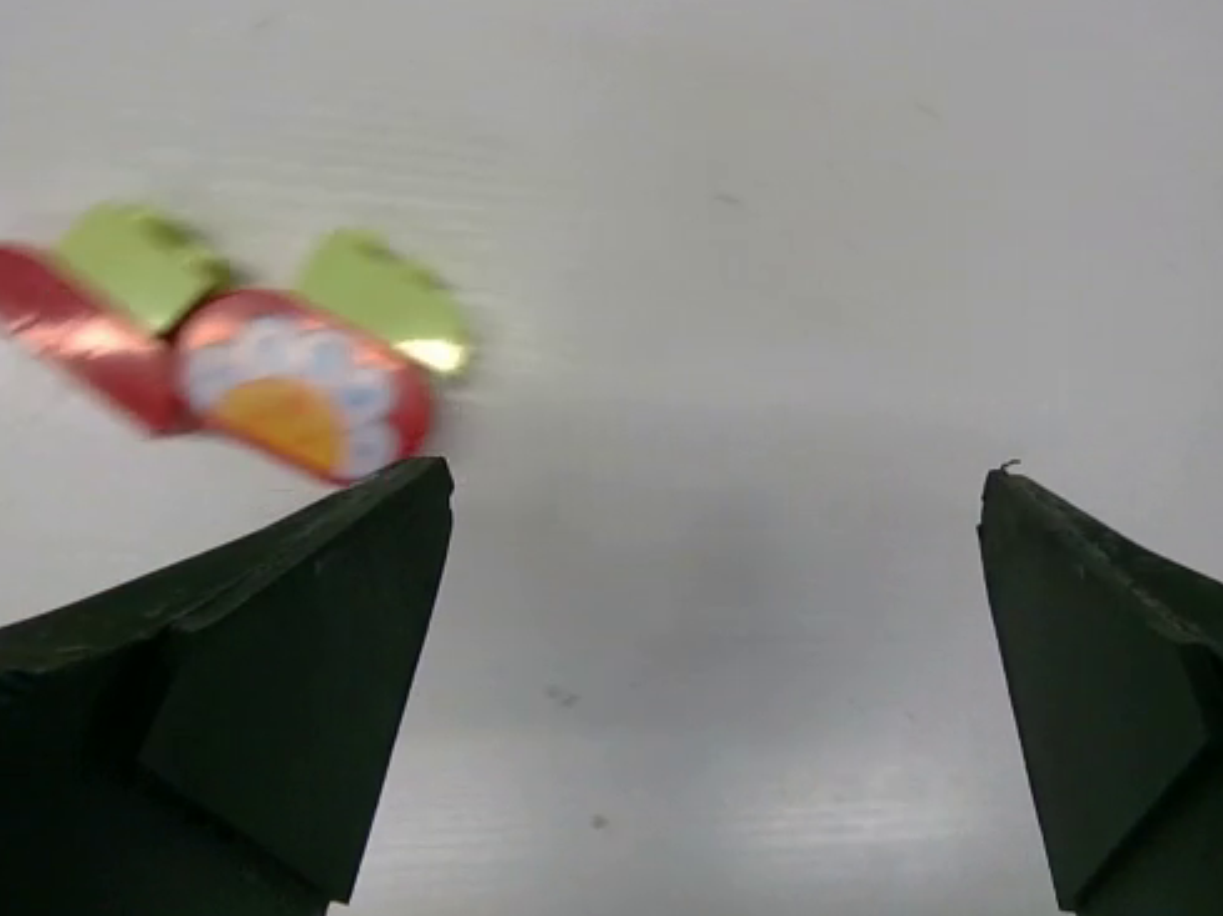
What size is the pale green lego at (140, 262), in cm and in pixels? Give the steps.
Actual size ≈ 3.2 cm
Endpoints: (82, 216), (194, 305)
Size in pixels = √((194 − 82)² + (305 − 216)²) = 143 px
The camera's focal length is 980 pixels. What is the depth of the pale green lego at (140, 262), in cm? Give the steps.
Depth = focal length × actual size ÷ size in pixels = 980 × 3.2 ÷ 143 = 21.9 cm
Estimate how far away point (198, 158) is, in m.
0.270
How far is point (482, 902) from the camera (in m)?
0.284
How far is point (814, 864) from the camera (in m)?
0.313
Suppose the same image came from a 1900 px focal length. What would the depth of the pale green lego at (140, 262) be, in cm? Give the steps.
Depth = focal length × actual size ÷ size in pixels = 1900 × 3.2 ÷ 143 = 42.5 cm
